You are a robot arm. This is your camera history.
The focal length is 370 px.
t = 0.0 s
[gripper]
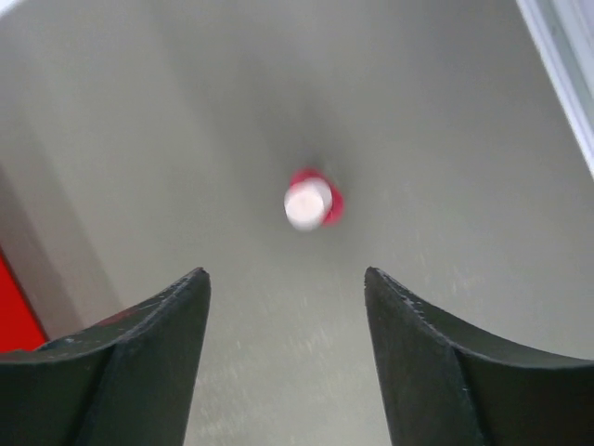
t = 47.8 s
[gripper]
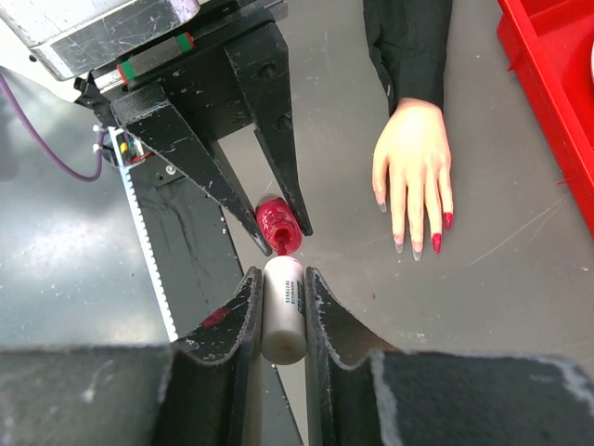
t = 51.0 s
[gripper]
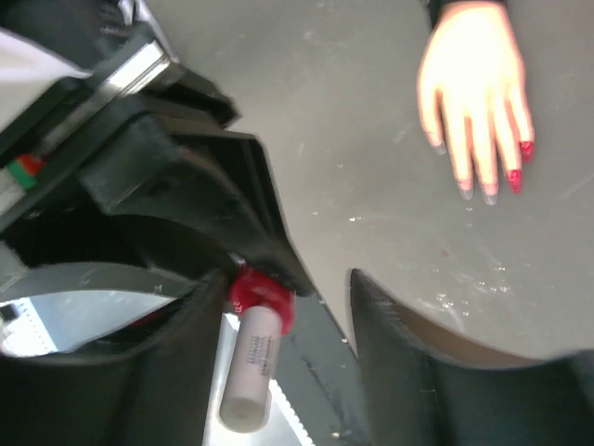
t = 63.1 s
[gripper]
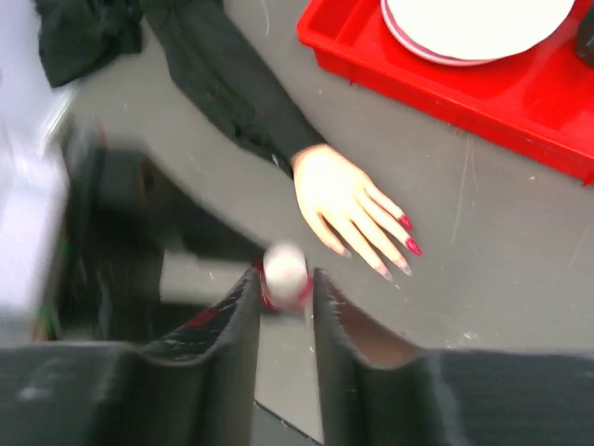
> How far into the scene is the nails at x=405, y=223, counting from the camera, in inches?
About 16.1 inches.
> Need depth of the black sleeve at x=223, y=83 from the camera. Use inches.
18.4 inches from the camera.
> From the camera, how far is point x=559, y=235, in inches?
Around 15.6 inches.
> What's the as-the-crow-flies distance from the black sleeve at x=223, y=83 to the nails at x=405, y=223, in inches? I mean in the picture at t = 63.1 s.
I get 11.3 inches.
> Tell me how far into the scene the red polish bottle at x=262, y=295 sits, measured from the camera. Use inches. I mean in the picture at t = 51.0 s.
About 5.8 inches from the camera.
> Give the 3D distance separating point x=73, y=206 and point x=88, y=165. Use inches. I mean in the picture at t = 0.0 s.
Around 1.2 inches.
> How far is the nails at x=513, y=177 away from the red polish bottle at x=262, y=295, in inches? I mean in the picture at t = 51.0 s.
approx 11.8 inches
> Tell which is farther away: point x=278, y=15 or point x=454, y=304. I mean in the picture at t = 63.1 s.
The more distant is point x=278, y=15.
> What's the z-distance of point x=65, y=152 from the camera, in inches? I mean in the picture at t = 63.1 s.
Close to 4.6 inches.
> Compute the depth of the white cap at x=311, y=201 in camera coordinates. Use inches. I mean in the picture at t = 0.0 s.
I'd estimate 6.9 inches.
